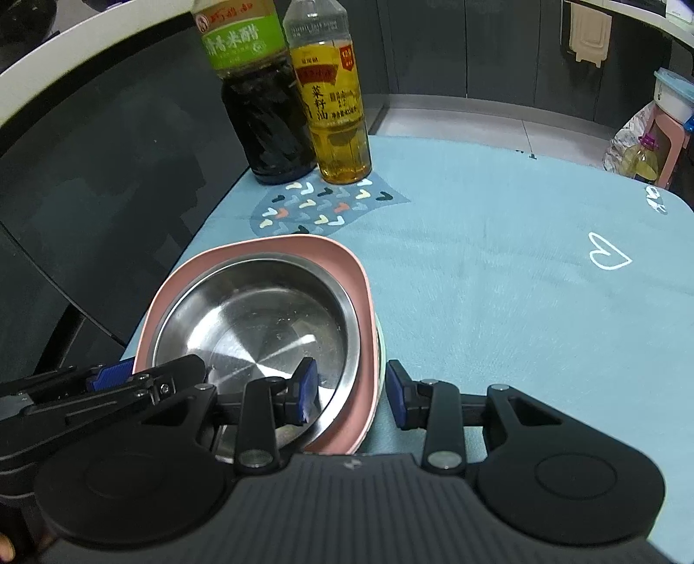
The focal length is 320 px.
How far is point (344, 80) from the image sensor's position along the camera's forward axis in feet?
0.777

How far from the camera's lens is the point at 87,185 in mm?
268

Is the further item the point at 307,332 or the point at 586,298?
the point at 586,298

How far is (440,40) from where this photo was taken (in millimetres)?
1131

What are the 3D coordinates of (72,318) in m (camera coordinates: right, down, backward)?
(-0.332, 0.037, -0.280)

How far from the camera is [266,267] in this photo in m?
0.180

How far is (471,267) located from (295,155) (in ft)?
0.704

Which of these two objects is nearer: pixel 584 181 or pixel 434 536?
pixel 434 536

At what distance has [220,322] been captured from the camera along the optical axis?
184 millimetres

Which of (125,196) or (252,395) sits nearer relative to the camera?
(252,395)

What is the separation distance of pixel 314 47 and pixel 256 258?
0.603 feet

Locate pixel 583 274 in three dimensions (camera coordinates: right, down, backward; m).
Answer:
(0.194, -0.011, -0.216)

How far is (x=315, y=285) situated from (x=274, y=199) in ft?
0.647

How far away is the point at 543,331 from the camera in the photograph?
0.197 metres

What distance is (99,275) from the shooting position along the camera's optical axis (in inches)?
12.23

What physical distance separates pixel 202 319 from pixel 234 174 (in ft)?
1.446

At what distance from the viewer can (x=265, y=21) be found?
205 mm

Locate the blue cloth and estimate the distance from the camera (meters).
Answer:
(499, 282), 0.227 meters
